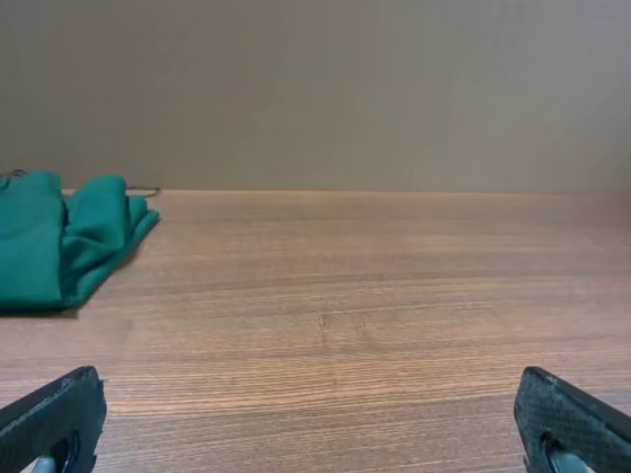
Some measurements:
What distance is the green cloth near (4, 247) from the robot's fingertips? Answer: 398 mm.
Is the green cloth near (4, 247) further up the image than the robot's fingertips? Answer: Yes.
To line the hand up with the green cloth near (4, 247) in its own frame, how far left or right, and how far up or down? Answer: Left by 278 mm and down by 103 mm.
